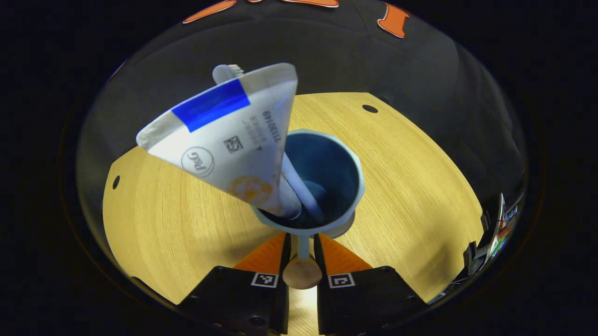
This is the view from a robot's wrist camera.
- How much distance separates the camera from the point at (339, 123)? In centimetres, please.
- Estimated at 36.1 centimetres.
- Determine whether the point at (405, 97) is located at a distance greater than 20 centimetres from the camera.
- yes
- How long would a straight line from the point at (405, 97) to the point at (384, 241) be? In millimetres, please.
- Close to 648 millimetres.
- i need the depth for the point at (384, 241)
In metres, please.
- 0.188 metres.
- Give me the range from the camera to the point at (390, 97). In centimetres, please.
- It's about 47.4 centimetres away.
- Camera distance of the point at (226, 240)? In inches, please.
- The camera is 7.1 inches from the point at (226, 240).
